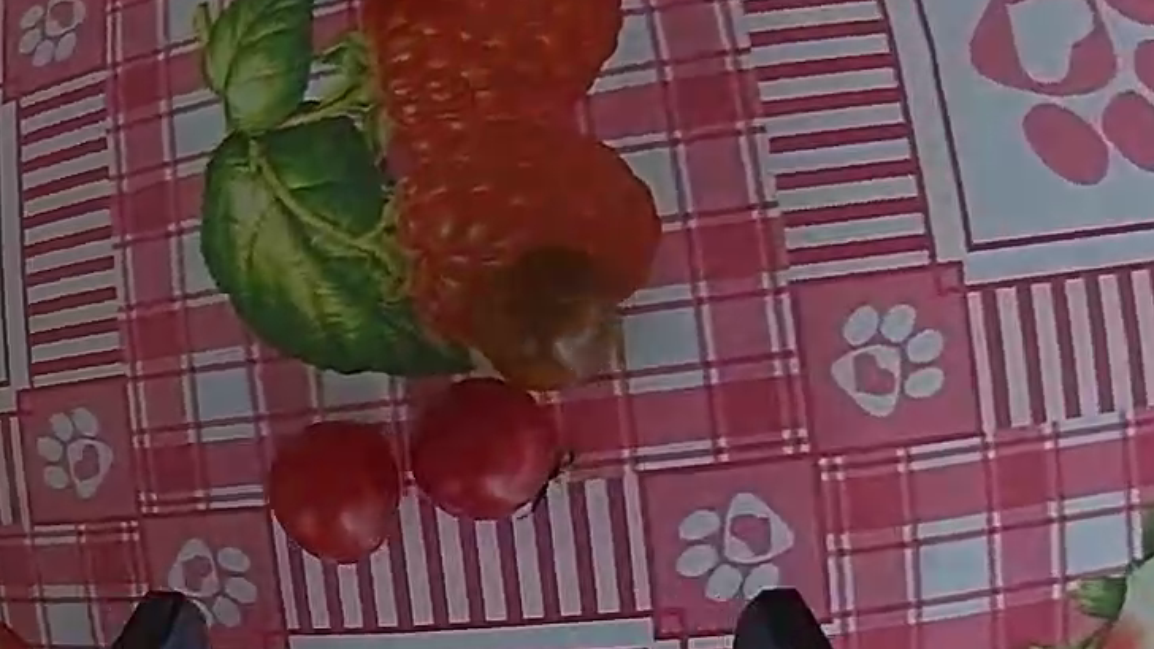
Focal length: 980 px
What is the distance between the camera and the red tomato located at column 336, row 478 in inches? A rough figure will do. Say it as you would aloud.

Six inches

